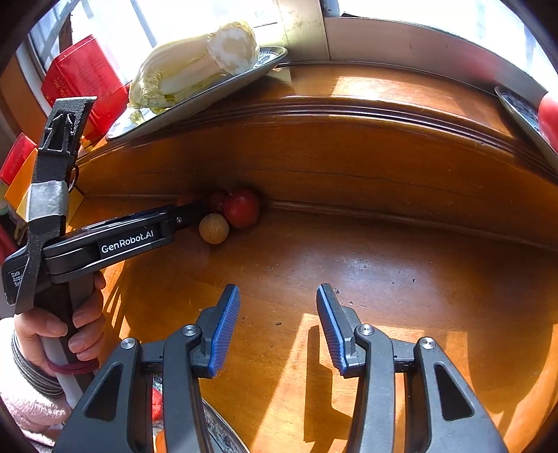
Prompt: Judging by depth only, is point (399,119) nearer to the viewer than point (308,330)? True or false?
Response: true

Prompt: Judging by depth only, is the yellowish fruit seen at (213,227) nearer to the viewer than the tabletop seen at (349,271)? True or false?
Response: false

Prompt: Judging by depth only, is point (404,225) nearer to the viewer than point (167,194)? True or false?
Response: true

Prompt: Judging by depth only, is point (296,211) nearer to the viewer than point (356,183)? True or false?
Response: false

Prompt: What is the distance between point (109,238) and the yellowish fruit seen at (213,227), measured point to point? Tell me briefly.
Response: From point (109,238) to the yellowish fruit seen at (213,227) it is 0.092 m.

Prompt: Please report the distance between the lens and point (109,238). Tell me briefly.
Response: Point (109,238) sits 0.086 m from the camera.

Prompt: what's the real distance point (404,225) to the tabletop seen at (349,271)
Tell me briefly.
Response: A straight line from point (404,225) to the tabletop seen at (349,271) would be 0.062 m long.

